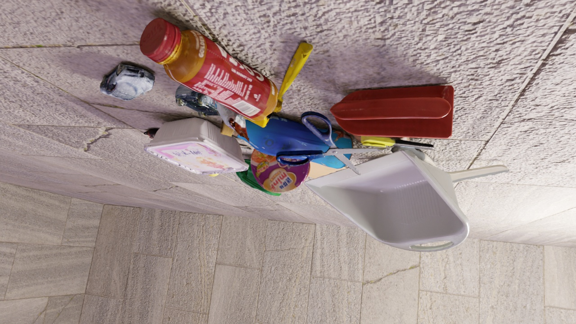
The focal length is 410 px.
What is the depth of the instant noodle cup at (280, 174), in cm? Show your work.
Edges: (250, 163), (307, 176)
Real span across the line of sight ≈ 11.4 cm
Span in pixels = √((307 − 250)² + (176 − 163)²) = 58 px
Depth = focal length × real span ÷ span in pixels = 410 × 11.4 ÷ 58 = 80.6 cm
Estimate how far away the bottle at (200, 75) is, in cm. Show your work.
Edges: (143, 30), (274, 108)
Real span across the line of sight ≈ 17.1 cm
Span in pixels = √((274 − 143)² + (108 − 30)²) = 152 px
Depth = focal length × real span ÷ span in pixels = 410 × 17.1 ÷ 152 = 46.1 cm
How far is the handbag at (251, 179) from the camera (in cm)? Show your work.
Edges: (245, 159), (278, 196)
Real span across the line of sight ≈ 12.1 cm
Span in pixels = √((278 − 245)² + (196 − 159)²) = 50 px
Depth = focal length × real span ÷ span in pixels = 410 × 12.1 ÷ 50 = 99.2 cm
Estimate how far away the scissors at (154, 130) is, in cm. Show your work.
Edges: (143, 133), (246, 144)
Real span across the line of sight ≈ 22.2 cm
Span in pixels = √((246 − 143)² + (144 − 133)²) = 104 px
Depth = focal length × real span ÷ span in pixels = 410 × 22.2 ÷ 104 = 87.5 cm
